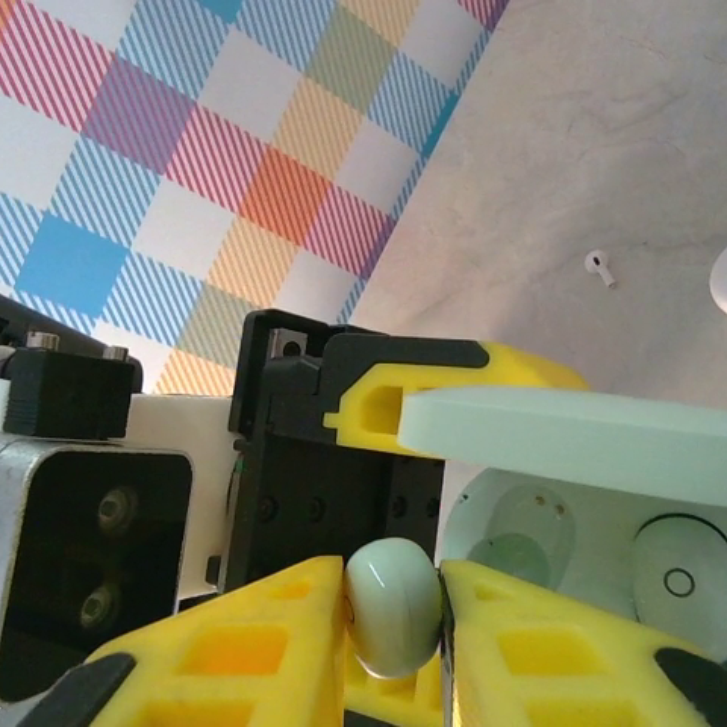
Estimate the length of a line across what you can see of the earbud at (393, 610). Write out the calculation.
True size ~ 1.9 cm
Endpoints: (393, 538), (393, 677)
Size in the image = 677 - 538 = 139 px
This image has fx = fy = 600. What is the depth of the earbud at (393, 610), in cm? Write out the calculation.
Depth = focal length * true size / size in the image = 600 * 1.9 / 139 = 8.2 cm
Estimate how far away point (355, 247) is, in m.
0.762
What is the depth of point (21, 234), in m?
0.609
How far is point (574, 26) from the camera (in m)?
0.556
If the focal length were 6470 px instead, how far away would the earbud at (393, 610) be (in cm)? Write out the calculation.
Depth = focal length * true size / size in the image = 6470 * 1.9 / 139 = 88.4 cm
